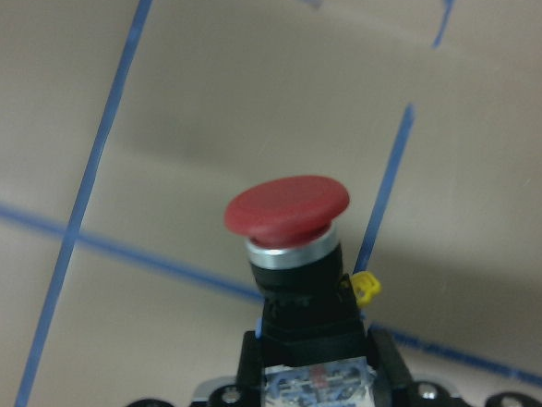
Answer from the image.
Operator: Need depth of the surface at (287, 192) from the camera. Tell me briefly.
Robot: The depth is 132 mm.
Operator: Depth to the surface at (390, 128), please. Tell me briefly.
Robot: The surface at (390, 128) sits about 371 mm away.
Operator: The surface at (298, 401) is it farther from camera than the surface at (157, 73)?
Robot: no
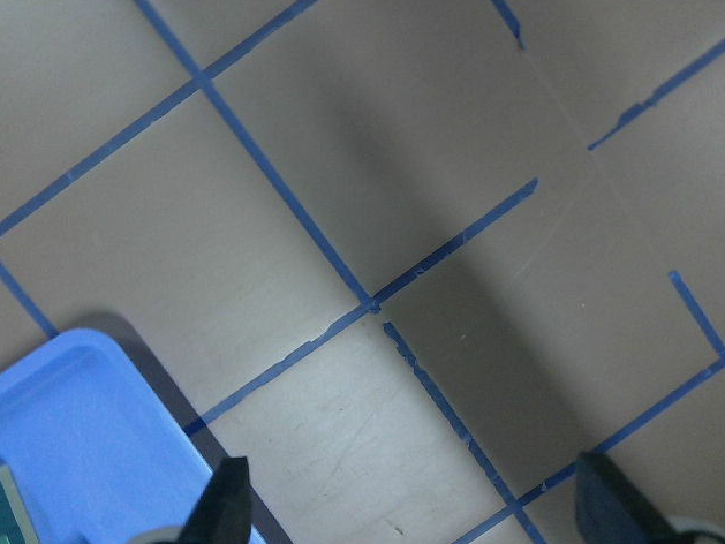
Operator: Need depth of the surface at (384, 410) from the camera. Tell me briefly.
Robot: The depth is 490 mm.
Operator: Depth to the surface at (238, 422), please. Tell me briefly.
Robot: The surface at (238, 422) sits about 486 mm away.
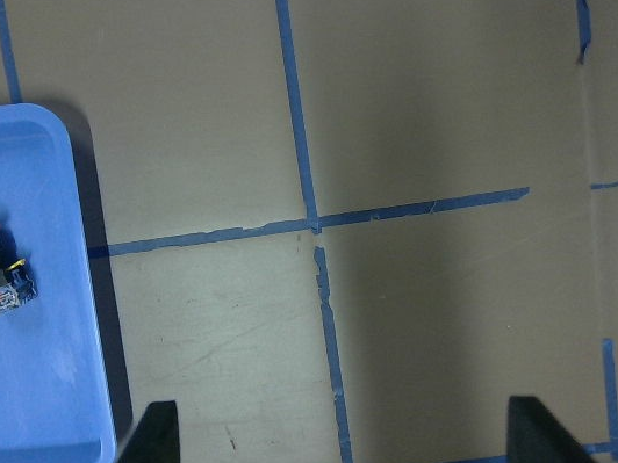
Operator: Need depth of the surface at (379, 281) from the camera. Tell me briefly.
Robot: The depth is 477 mm.
Operator: Depth to the surface at (307, 393), please. Tell me briefly.
Robot: The surface at (307, 393) sits about 494 mm away.
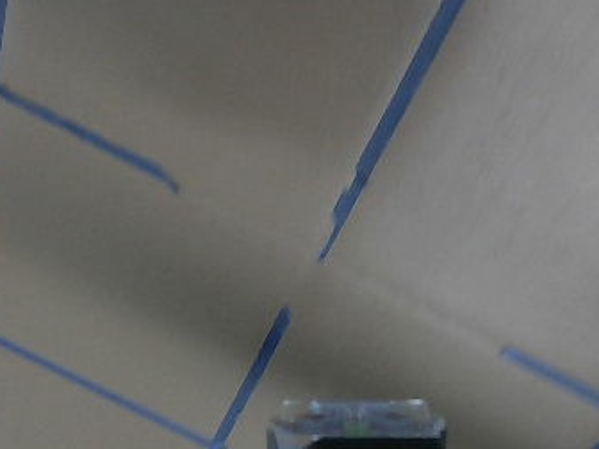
Operator: Need depth of the surface at (350, 20) from the camera. Tell me briefly.
Robot: The depth is 443 mm.
Operator: Depth to the surface at (209, 223), please. Tell me briefly.
Robot: The surface at (209, 223) sits about 551 mm away.
